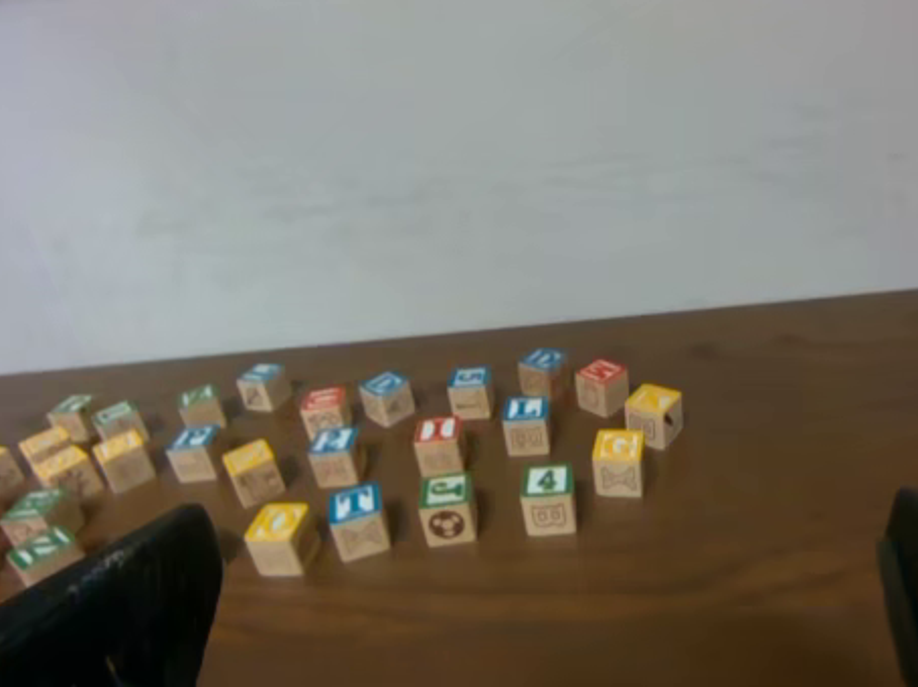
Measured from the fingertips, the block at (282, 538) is 329 millimetres away.
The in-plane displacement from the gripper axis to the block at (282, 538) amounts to 148 millimetres left and 199 millimetres down.
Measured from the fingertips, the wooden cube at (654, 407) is 361 millimetres away.
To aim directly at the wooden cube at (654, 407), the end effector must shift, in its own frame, down.
